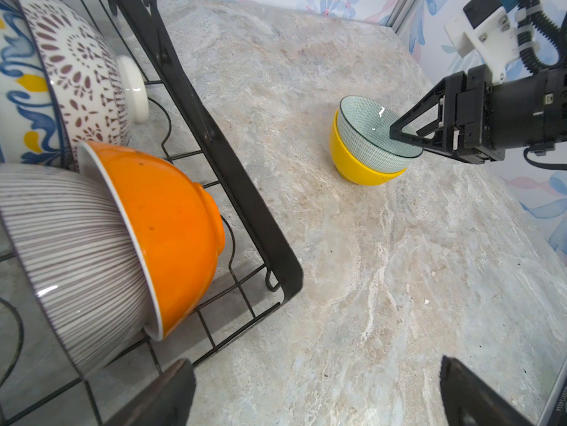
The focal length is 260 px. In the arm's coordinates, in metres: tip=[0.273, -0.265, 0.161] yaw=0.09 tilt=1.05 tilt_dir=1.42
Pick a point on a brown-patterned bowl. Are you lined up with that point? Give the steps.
Brown-patterned bowl: at (79, 67)
Spot straight below the gripper: (251, 377)
Offset right in the image ≈ -0.138 m
Offset up in the image ≈ 0.146 m
Image right, in the arm's axes = (cos(yaw), sin(yaw)) = (cos(0.09), sin(0.09)) = (0.996, 0.090)
Image up, in the arm's axes = (-sin(yaw), cos(yaw)) = (-0.090, 0.996)
Move = offset right · image right + offset up · image up = -0.138 · (0.996, 0.090) + 0.146 · (-0.090, 0.996) = (-0.151, 0.133) m
Target = tip + move = (0.273, -0.265) + (-0.151, 0.133) = (0.122, -0.132) m
Length of the move = √((-0.151)² + 0.133²) = 0.201 m
Lined up (within 0.02 m)? 0.201 ≥ 0.02, so no
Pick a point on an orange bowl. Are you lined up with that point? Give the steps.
Orange bowl: at (167, 227)
Spot straight below the gripper: (251, 377)
Offset right in the image ≈ -0.068 m
Offset up in the image ≈ 0.057 m
Image right, in the arm's axes = (cos(yaw), sin(yaw)) = (cos(0.09), sin(0.09)) = (0.996, 0.090)
Image up, in the arm's axes = (-sin(yaw), cos(yaw)) = (-0.090, 0.996)
Move = offset right · image right + offset up · image up = -0.068 · (0.996, 0.090) + 0.057 · (-0.090, 0.996) = (-0.073, 0.051) m
Target = tip + move = (0.273, -0.265) + (-0.073, 0.051) = (0.200, -0.214) m
Length of the move = √((-0.073)² + 0.051²) = 0.089 m
Lined up (within 0.02 m)? 0.089 ≥ 0.02, so no
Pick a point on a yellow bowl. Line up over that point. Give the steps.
Yellow bowl: at (354, 168)
Spot straight below the gripper: (251, 377)
Offset right in the image ≈ 0.085 m
Offset up in the image ≈ 0.198 m
Image right, in the arm's axes = (cos(yaw), sin(yaw)) = (cos(0.09), sin(0.09)) = (0.996, 0.090)
Image up, in the arm's axes = (-sin(yaw), cos(yaw)) = (-0.090, 0.996)
Move = offset right · image right + offset up · image up = 0.085 · (0.996, 0.090) + 0.198 · (-0.090, 0.996) = (0.067, 0.205) m
Target = tip + move = (0.273, -0.265) + (0.067, 0.205) = (0.340, -0.060) m
Length of the move = √(0.067² + 0.205²) = 0.216 m
Lined up before moving (within 0.02 m)? 0.216 ≥ 0.02, so no
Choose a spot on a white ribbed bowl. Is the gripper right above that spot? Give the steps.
White ribbed bowl: at (71, 246)
Spot straight below the gripper: (251, 377)
Offset right in the image ≈ -0.100 m
Offset up in the image ≈ 0.041 m
Image right, in the arm's axes = (cos(yaw), sin(yaw)) = (cos(0.09), sin(0.09)) = (0.996, 0.090)
Image up, in the arm's axes = (-sin(yaw), cos(yaw)) = (-0.090, 0.996)
Move = offset right · image right + offset up · image up = -0.100 · (0.996, 0.090) + 0.041 · (-0.090, 0.996) = (-0.103, 0.032) m
Target = tip + move = (0.273, -0.265) + (-0.103, 0.032) = (0.170, -0.233) m
Length of the move = √((-0.103)² + 0.032²) = 0.108 m
Lined up (within 0.02 m)? 0.108 ≥ 0.02, so no
